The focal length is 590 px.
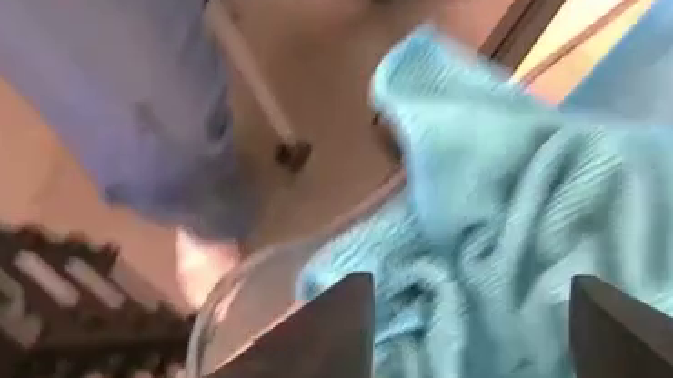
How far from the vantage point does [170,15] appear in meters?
0.633

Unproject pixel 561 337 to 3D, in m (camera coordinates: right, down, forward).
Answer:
(0.059, 0.039, 0.148)

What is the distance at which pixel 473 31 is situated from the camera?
109.9 cm

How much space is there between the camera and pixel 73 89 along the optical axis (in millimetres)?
614

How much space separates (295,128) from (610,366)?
42.15 inches

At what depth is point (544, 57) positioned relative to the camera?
10.24 inches

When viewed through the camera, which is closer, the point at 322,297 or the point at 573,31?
the point at 322,297

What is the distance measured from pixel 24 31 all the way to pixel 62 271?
31.8 cm

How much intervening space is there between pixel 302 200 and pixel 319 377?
1.040m

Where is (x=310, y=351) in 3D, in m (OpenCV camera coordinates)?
(-0.003, 0.020, 0.074)

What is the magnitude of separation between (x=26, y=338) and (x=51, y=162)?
41.38 inches

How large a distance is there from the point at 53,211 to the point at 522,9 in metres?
1.157

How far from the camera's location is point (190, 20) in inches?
25.88

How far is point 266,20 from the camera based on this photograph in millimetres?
1202

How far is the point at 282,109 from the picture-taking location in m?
1.151

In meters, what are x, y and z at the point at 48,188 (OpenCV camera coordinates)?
(-0.558, -0.001, 1.250)

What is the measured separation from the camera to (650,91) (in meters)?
0.156

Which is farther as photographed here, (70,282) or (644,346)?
(70,282)

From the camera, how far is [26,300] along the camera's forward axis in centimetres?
32.8

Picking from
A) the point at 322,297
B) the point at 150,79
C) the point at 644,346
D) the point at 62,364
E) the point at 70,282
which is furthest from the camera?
the point at 150,79

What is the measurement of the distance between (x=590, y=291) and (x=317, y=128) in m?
1.049

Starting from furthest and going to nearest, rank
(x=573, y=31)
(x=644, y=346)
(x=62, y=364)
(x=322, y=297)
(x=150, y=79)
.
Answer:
1. (x=150, y=79)
2. (x=62, y=364)
3. (x=573, y=31)
4. (x=322, y=297)
5. (x=644, y=346)

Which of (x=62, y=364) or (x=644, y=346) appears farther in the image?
(x=62, y=364)
